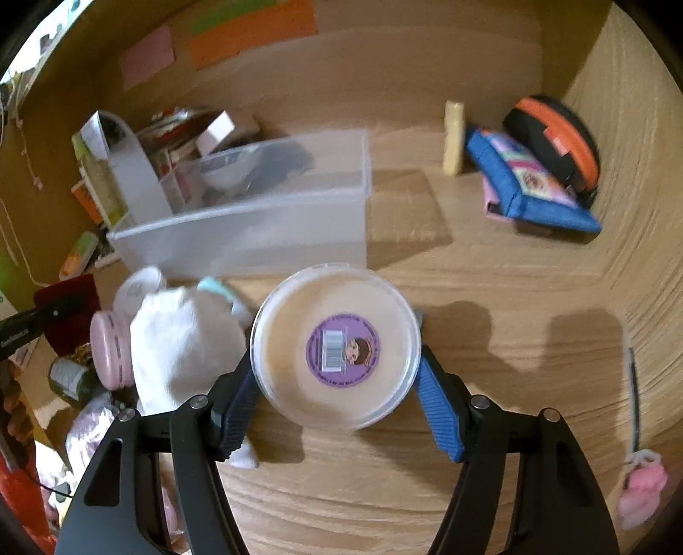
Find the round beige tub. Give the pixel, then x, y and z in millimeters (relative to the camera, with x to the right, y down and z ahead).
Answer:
[335, 346], at (-1, 25, 104)

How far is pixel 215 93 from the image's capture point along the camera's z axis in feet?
0.981

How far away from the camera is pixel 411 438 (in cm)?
12.0

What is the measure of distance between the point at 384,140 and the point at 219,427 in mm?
382

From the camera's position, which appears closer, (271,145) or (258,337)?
(258,337)

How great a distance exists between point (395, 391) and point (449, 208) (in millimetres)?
221

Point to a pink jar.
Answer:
(109, 350)

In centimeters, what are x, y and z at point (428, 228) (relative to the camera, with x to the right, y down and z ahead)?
(8.6, -5.2, 23.6)

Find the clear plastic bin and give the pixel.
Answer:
(265, 222)

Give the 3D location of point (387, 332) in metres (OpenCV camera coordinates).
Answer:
(0.020, 0.019, 0.103)

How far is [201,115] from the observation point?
0.293 meters

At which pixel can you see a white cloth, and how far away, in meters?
[179, 342], 0.107 meters

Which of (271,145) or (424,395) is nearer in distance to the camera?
(424,395)

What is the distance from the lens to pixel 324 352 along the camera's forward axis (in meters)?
0.103

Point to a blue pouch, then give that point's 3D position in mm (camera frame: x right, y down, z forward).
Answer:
(529, 184), at (171, -88, 176)

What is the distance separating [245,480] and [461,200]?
0.320 meters

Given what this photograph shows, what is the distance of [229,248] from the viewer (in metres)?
0.195

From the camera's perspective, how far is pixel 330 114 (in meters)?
0.318

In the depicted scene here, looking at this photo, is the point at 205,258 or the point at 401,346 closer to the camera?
the point at 401,346

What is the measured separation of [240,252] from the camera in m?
0.199

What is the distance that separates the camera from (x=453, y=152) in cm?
28.2

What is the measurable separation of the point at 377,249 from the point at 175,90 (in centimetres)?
42.9
